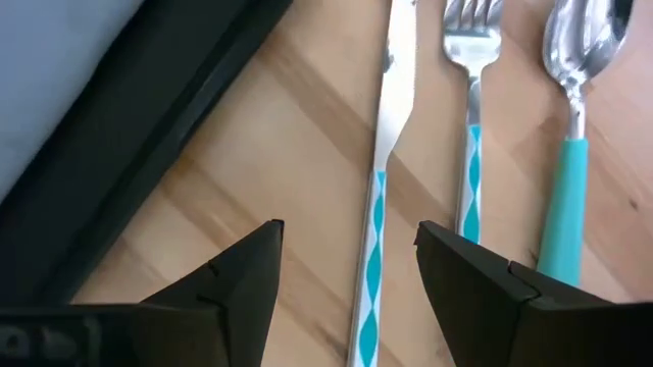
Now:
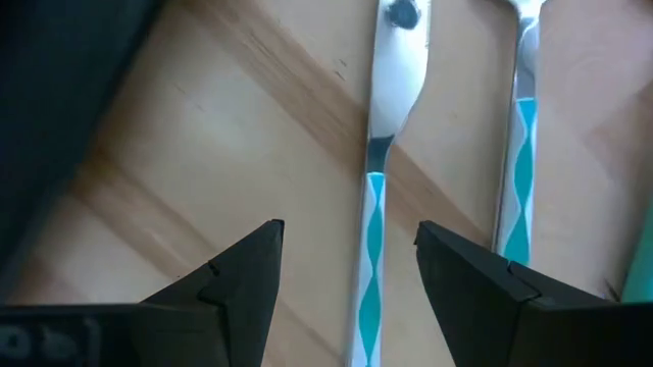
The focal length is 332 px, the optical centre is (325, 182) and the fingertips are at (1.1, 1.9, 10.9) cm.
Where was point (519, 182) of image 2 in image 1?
[472, 179]
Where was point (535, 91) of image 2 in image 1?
[479, 120]
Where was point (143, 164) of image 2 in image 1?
[214, 164]
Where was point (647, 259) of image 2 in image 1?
[551, 232]
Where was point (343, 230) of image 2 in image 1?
[355, 210]
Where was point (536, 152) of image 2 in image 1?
[481, 159]
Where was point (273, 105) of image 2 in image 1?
[310, 123]
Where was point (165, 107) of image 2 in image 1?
[235, 124]
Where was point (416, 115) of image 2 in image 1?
[406, 132]
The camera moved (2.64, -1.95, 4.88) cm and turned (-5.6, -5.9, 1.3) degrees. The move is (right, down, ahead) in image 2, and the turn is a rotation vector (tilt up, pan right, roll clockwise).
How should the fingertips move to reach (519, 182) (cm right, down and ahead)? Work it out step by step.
Match in image 1: (472, 179)
Lens distortion: small
Corrected for the turn = (472, 179) rotated by (5.6, 5.9, -1.3) degrees = (516, 141)
Shift in y = 141 - 182 = -41 px
Pixels from centre = 141 - 182 = -41 px
Depth = (focal length · move down - pixels from centre · move ahead) / shift = (332 · (-1.95) - (-41) · 4.88) / (-41) = (-647.4 - (-200.08)) / (-41) = -447.32 / (-41) = 10.9 cm
Right of the camera = (x - centre x) · depth / focal length = (519 - 325) · 10.9 / 332 = 6.4 cm
Down from the camera = (y - centre y) · depth / focal length = (182 - 182) · 10.9 / 332 = 0.0 cm
From the fingertips = (right, down, depth) - fingertips = (6.4, 0.0, 10.9) - (1.1, 1.9, 10.9) = (5.3, -1.9, 0.0) cm
Between the fingers? no
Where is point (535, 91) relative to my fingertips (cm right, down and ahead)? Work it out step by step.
Match in image 1: (479, 120)
Lens distortion: small
Corrected for the turn = (479, 120) rotated by (5.6, 5.9, -1.3) degrees = (525, 77)
Shift in y = 77 - 91 = -14 px
Pixels from centre = 77 - 182 = -105 px
Depth = (focal length · move down - pixels from centre · move ahead) / shift = (332 · (-1.95) - (-105) · 4.88) / (-14) = (-647.4 - (-512.4)) / (-14) = -135 / (-14) = 9.6 cm
Right of the camera = (x - centre x) · depth / focal length = (535 - 325) · 9.6 / 332 = 6.1 cm
Down from the camera = (y - centre y) · depth / focal length = (91 - 182) · 9.6 / 332 = -2.6 cm
From the fingertips = (right, down, depth) - fingertips = (6.1, -2.6, 9.6) - (1.1, 1.9, 10.9) = (5.0, -4.5, -1.3) cm
Between the fingers? no
